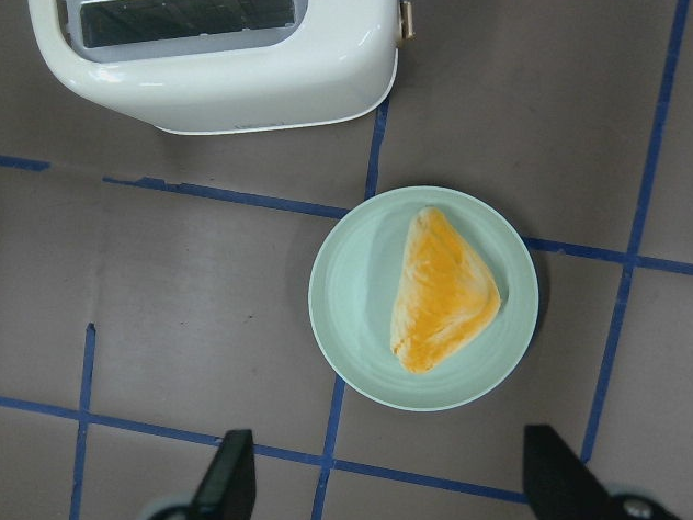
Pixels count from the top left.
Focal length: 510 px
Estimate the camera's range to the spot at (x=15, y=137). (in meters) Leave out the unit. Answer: 0.478
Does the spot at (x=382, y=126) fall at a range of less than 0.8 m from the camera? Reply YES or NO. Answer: YES.
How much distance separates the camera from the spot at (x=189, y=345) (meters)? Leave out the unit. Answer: 0.489
